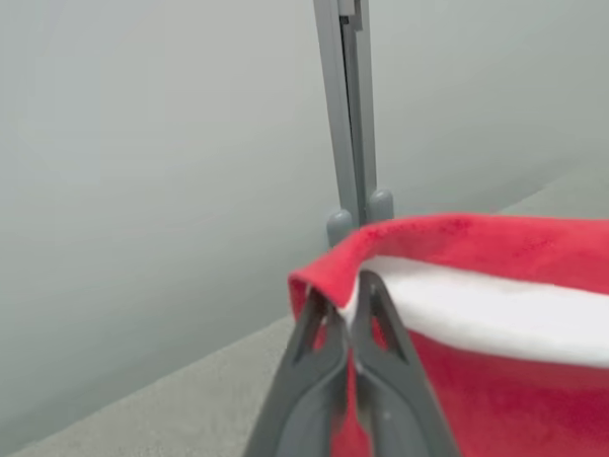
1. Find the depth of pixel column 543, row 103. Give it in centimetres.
The depth is 74.8 cm.
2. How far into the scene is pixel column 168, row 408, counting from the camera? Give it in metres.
The depth is 0.342 m.
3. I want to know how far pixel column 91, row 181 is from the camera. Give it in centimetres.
49.5 cm.
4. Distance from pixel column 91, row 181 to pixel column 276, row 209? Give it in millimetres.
It comes to 205 mm.
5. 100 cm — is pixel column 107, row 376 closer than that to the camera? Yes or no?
yes
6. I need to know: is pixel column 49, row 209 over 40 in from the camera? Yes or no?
no
